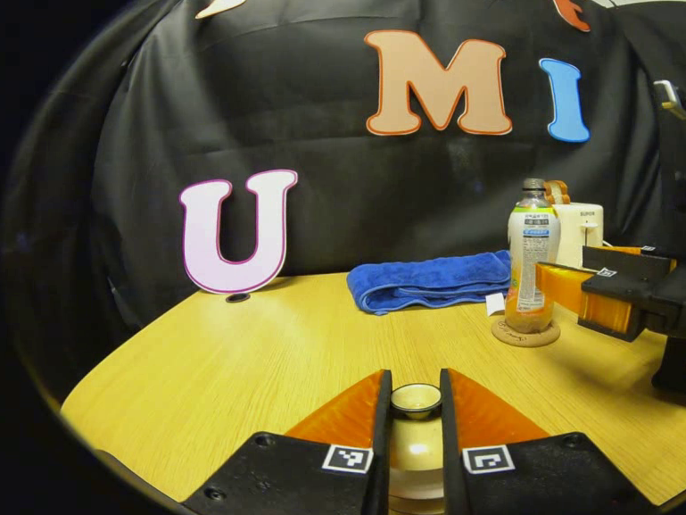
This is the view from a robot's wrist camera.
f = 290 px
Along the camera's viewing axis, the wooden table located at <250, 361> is 311 millimeters out.
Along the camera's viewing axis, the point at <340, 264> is 667 millimeters out.
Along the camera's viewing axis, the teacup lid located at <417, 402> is 123 millimeters out.
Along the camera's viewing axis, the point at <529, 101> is 499 millimeters out.
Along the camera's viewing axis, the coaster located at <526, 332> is 270 millimeters out.
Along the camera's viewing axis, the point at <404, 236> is 635 millimeters out.
